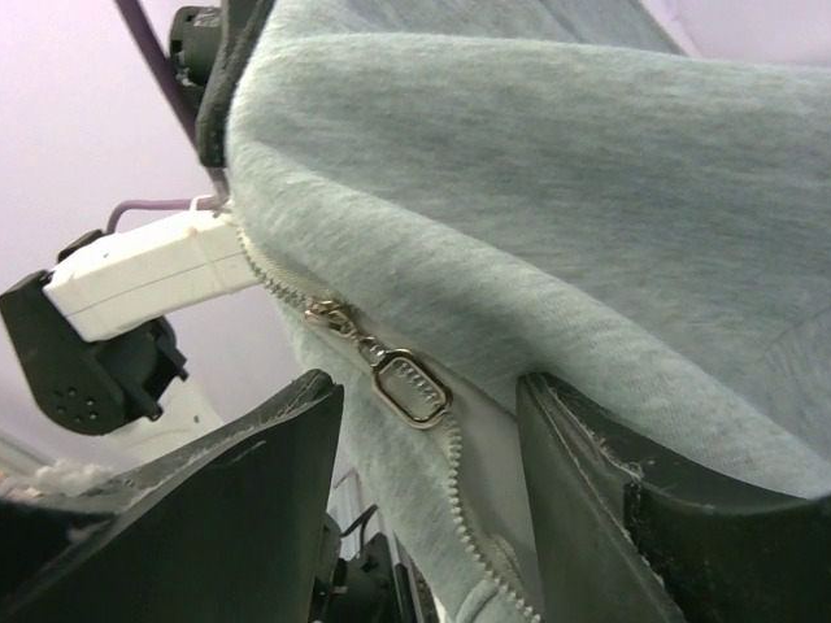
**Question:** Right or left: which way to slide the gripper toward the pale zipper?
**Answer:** Left

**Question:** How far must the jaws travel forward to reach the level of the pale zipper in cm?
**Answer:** 1.2 cm

